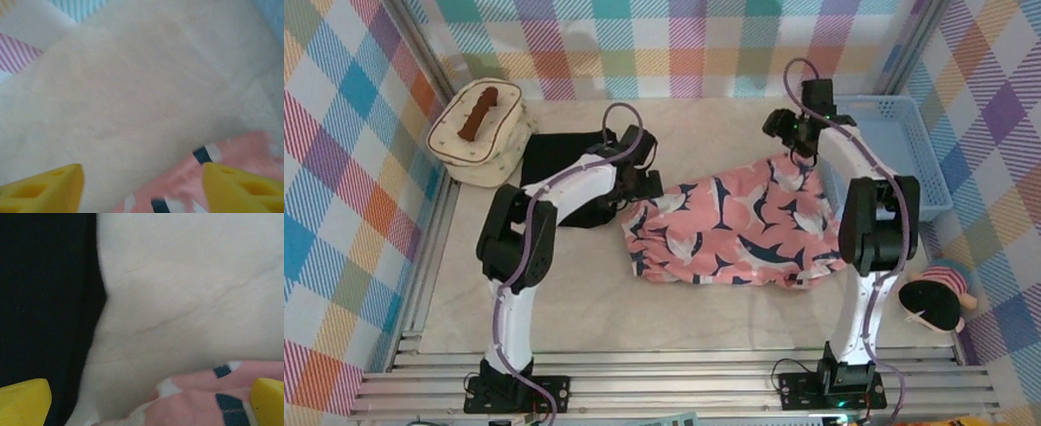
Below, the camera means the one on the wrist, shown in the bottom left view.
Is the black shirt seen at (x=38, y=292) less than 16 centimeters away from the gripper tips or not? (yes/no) yes
